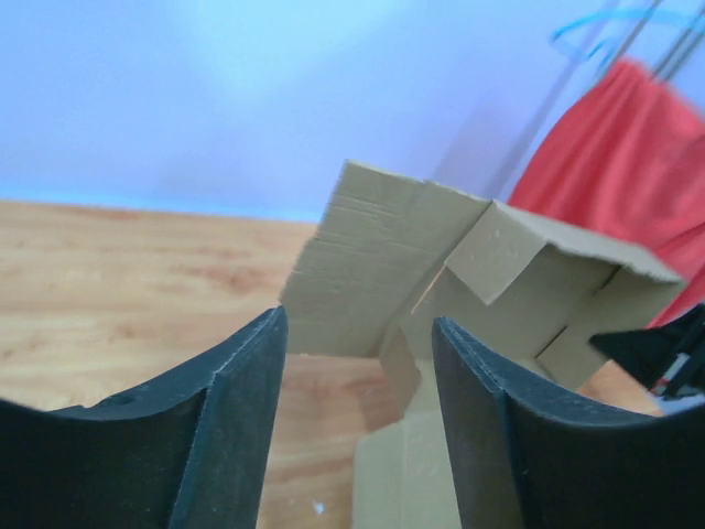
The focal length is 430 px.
1. the depth at point column 32, row 303 in inches?
19.8
2. the depth at point column 472, row 85 in inches?
28.3
3. the depth at point column 367, row 472 in inches?
13.3
4. the depth at point column 514, row 433 in inches?
2.7
5. the depth at point column 322, row 421 in inches?
20.4
6. the depth at point column 473, row 229 in inches?
12.9
